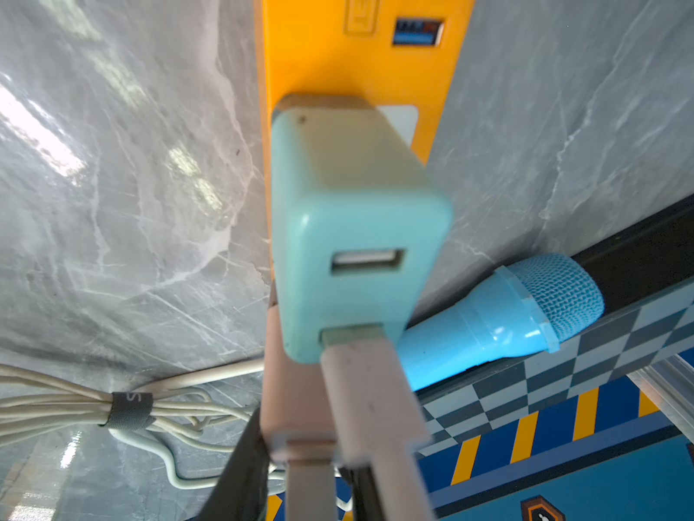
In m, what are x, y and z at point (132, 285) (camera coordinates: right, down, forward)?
(-0.101, 0.011, 0.125)

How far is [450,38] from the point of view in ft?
0.234

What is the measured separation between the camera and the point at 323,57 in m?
0.065

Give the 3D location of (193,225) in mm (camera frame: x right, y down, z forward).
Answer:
(-65, -14, 116)

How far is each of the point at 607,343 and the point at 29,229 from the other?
33.4cm

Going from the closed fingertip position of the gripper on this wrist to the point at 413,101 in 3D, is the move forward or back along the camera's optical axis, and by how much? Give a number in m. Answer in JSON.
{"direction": "back", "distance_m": 0.018}

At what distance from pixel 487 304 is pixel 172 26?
18.7cm

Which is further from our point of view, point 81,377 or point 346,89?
point 81,377

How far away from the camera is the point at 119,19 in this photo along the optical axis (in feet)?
0.232

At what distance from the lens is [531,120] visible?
135 millimetres

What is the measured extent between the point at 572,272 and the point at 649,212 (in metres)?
0.088

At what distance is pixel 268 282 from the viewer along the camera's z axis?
0.492 ft

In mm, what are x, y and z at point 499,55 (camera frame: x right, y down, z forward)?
(54, -69, 112)

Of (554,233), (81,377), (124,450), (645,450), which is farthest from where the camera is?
(645,450)

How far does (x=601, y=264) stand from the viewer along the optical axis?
21.0cm

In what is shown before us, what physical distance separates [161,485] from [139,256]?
305 millimetres

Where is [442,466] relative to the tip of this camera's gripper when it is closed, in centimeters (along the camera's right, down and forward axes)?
(14.5, 22.8, 35.1)

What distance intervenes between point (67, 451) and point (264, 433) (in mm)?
255

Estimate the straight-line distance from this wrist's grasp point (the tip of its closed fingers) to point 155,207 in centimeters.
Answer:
9.4

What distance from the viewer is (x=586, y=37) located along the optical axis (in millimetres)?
119

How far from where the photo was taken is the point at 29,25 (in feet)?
0.213

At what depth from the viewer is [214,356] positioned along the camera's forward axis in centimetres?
17.7

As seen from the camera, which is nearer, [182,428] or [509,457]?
[182,428]

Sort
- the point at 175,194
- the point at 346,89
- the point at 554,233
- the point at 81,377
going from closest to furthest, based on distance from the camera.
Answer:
1. the point at 346,89
2. the point at 175,194
3. the point at 81,377
4. the point at 554,233

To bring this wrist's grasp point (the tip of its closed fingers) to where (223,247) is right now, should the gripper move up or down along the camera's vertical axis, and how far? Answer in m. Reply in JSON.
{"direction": "up", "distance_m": 0.054}

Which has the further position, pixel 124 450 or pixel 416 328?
pixel 124 450

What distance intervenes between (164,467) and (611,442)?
53.1 cm
